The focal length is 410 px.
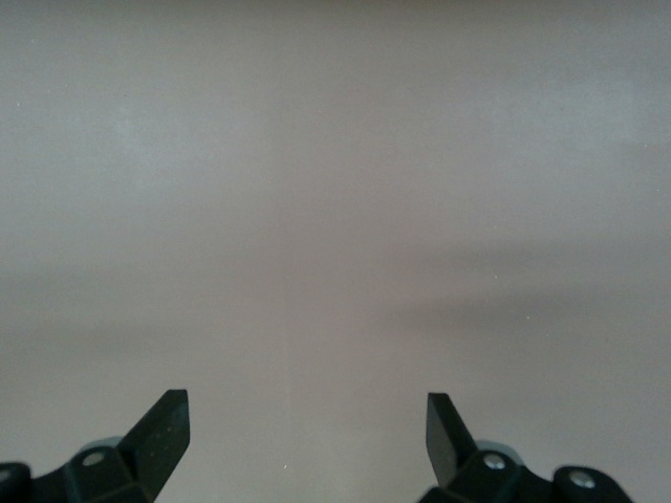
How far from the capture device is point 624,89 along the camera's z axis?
528 mm

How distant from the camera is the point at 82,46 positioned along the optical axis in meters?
0.508

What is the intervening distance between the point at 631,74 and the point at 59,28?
0.735 m

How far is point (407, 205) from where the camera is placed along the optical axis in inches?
21.66

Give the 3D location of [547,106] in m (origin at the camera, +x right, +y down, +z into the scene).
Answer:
(0.276, -0.194, 0.530)

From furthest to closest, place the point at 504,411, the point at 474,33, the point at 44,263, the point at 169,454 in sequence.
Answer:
the point at 504,411 > the point at 44,263 > the point at 474,33 > the point at 169,454

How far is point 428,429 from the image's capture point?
0.490ft

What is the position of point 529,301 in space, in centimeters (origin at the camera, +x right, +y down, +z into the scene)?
(27.3, 6.9, 57.6)

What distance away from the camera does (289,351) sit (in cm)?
58.3

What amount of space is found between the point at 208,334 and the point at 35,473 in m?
0.351

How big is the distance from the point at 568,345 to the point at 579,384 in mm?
65

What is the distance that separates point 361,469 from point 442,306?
285mm

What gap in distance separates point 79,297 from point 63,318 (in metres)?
0.040

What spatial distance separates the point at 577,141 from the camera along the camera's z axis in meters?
0.539

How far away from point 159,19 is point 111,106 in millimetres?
126

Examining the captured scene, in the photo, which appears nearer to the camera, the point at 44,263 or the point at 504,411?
the point at 44,263

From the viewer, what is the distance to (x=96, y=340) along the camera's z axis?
1.889ft

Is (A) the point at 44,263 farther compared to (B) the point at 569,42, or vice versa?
(A) the point at 44,263

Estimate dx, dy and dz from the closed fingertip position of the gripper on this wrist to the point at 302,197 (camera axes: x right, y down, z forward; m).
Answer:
(-0.037, -0.134, 0.382)

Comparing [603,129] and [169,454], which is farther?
[603,129]

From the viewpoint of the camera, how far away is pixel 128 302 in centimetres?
56.7

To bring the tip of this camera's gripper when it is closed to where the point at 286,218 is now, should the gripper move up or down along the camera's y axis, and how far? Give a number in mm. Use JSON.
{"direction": "up", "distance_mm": 107}

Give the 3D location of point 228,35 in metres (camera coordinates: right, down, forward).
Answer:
(-0.139, -0.276, 0.508)

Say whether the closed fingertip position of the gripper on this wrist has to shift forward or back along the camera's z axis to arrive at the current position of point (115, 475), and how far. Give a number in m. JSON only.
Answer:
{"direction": "back", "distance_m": 0.060}

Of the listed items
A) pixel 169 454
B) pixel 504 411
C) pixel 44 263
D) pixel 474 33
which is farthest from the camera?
pixel 504 411

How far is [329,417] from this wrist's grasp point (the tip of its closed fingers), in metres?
0.476

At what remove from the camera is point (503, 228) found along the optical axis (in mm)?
558
